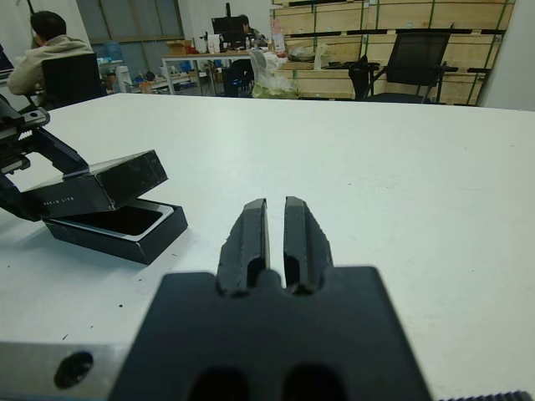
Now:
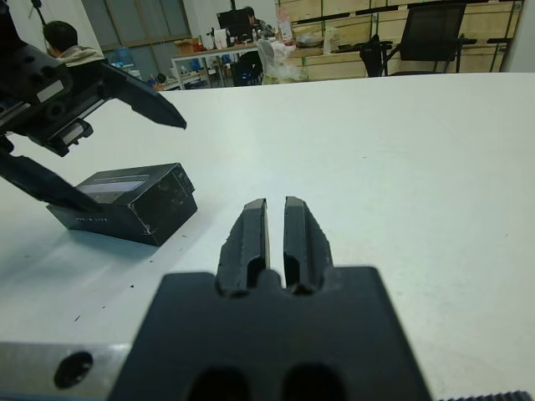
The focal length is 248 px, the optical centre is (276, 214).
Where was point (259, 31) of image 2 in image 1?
[253, 40]
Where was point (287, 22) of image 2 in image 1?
[281, 35]
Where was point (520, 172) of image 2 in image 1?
[491, 209]
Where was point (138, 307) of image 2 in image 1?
[127, 328]
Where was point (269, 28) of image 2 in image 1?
[263, 38]
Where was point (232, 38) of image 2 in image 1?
[225, 44]
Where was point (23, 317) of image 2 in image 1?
[6, 334]
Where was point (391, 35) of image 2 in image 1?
[379, 57]
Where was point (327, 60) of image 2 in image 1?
[317, 75]
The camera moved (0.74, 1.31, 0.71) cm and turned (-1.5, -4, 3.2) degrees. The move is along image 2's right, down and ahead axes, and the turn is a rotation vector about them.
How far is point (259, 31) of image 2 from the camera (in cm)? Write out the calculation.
In image 1: (253, 40)
Lens distortion: small
Corrected for the turn = (253, 40) rotated by (1.5, 4, -3.2) degrees = (260, 32)
Disparity in x = 260 - 259 = 1 px, too small to triangulate
Depth by eye ≈ 356.1 cm
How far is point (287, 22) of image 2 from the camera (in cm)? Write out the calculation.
In image 1: (281, 35)
Lens distortion: small
Corrected for the turn = (281, 35) rotated by (1.5, 4, -3.2) degrees = (288, 24)
Disparity in y = 24 - 22 = 2 px, too small to triangulate
Depth by eye ≈ 276.7 cm
